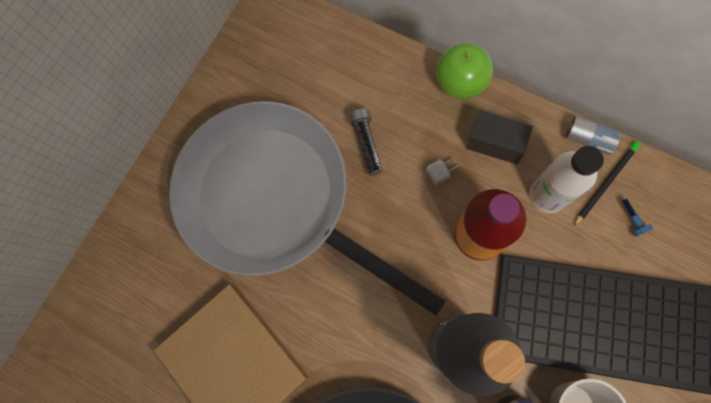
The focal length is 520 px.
The bottle at (476, 353) or the box at (230, 355), which one's closer?
the bottle
Distance of the bolt at (366, 139) from camera < 130 cm? (Y/N)
Y
What's the distance to point (409, 75) from the camera position?
approximately 76.8 cm
What's the camera depth reading for point (245, 306)?
approximately 68.1 cm
